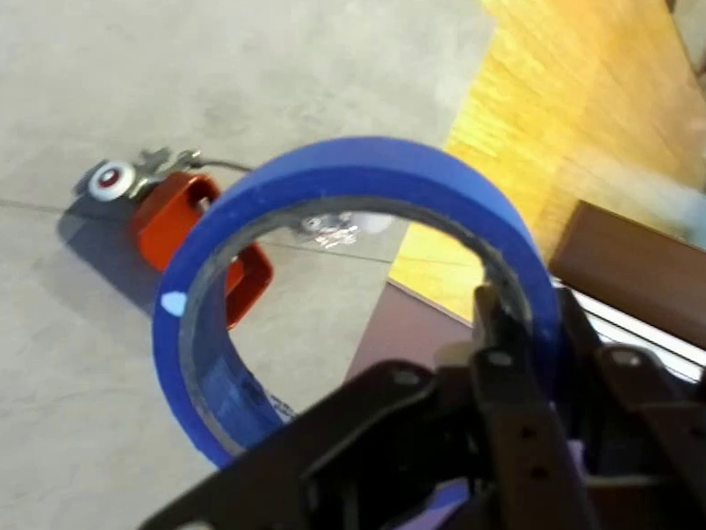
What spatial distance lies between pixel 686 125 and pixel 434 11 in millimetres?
4027

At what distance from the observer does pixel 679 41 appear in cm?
314.1

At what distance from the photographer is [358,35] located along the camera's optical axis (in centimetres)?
42.9

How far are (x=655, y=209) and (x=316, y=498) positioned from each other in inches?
177.83

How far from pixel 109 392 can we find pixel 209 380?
0.862ft

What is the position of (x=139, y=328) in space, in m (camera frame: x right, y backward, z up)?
(-0.124, -0.399, -0.037)

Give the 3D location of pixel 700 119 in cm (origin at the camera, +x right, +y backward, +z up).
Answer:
(222.0, -406.2, 92.9)

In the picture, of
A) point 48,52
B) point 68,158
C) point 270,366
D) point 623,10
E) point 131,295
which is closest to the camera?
point 48,52

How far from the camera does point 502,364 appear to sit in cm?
12.4

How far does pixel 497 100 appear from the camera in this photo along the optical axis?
2115mm

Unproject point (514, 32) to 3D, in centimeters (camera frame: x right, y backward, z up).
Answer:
(50.3, -201.8, 72.2)

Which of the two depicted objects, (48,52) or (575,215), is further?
(575,215)

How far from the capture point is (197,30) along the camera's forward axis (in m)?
0.342

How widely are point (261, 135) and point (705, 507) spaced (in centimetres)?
35.9

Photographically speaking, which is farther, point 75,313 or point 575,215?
point 575,215

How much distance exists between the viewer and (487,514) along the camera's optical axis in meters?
0.087

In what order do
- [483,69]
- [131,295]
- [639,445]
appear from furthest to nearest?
[483,69], [131,295], [639,445]

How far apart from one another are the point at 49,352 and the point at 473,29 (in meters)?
0.380

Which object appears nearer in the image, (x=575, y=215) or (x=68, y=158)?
(x=68, y=158)

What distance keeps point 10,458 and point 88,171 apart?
162 millimetres

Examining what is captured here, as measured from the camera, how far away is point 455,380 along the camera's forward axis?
12.8 centimetres

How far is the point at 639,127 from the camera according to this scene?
10.730 feet

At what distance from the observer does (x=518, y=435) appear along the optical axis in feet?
0.312
